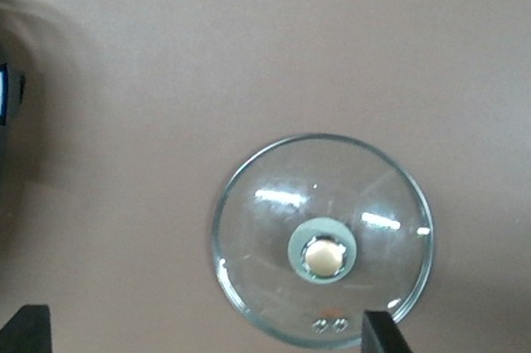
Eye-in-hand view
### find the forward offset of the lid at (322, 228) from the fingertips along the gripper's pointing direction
379 mm

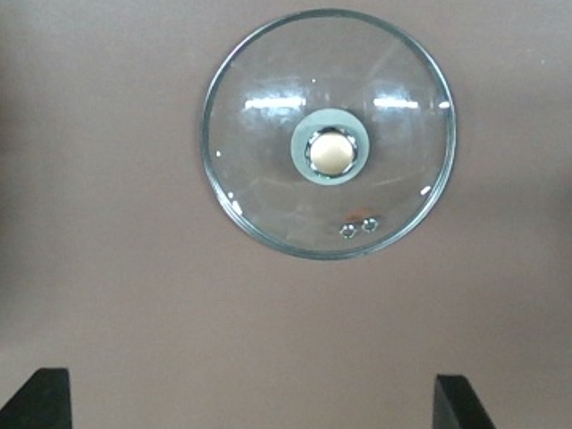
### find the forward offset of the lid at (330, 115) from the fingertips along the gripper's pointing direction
396 mm

